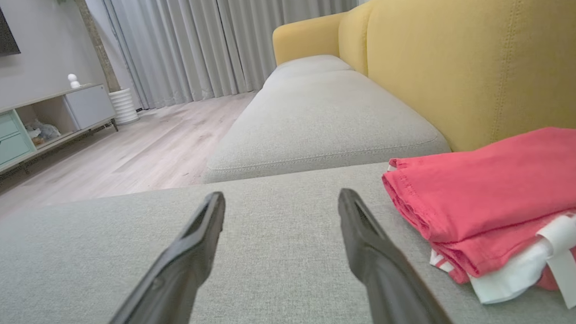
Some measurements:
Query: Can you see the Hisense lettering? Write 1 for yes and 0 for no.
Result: 0
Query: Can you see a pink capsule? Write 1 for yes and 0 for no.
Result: 0
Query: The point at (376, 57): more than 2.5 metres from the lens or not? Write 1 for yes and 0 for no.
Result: 0
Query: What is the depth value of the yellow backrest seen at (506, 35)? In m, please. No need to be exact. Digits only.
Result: 0.5
